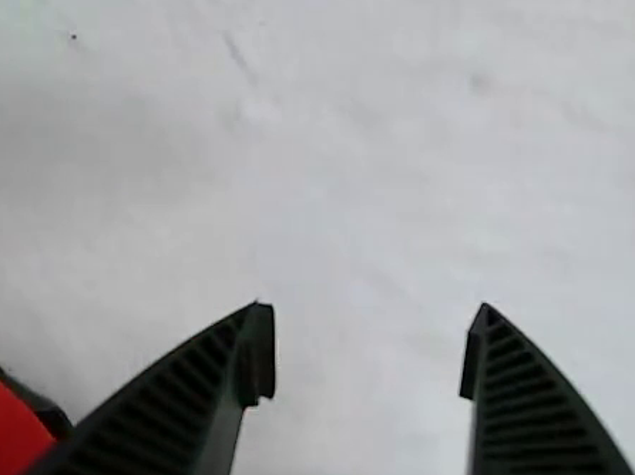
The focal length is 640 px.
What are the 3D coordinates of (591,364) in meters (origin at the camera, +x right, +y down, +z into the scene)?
(0.099, 0.046, 0.235)

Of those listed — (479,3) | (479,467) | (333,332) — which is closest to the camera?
(479,467)

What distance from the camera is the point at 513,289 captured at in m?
0.22

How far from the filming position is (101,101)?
0.643ft

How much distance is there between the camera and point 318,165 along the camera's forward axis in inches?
8.05

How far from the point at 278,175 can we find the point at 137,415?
118mm

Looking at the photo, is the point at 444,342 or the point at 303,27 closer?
the point at 303,27

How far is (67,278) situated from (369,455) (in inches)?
5.18

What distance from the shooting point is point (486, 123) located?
0.20 meters

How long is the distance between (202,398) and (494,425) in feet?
0.15

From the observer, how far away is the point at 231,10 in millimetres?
185

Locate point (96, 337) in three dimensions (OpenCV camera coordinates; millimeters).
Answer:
(-79, 36, 230)

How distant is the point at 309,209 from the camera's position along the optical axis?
0.21 meters

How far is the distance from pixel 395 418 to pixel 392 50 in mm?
136

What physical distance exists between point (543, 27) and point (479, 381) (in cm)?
12.4

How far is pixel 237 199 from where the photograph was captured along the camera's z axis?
0.21 m

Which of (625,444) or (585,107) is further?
(625,444)

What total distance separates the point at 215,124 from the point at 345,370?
10.1 centimetres

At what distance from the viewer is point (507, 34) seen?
0.19 m

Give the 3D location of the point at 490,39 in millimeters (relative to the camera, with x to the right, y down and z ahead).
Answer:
(51, -58, 189)

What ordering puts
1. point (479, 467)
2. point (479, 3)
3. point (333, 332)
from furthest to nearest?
point (333, 332) > point (479, 3) > point (479, 467)

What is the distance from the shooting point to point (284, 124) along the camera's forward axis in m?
0.20

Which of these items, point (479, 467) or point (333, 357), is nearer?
point (479, 467)
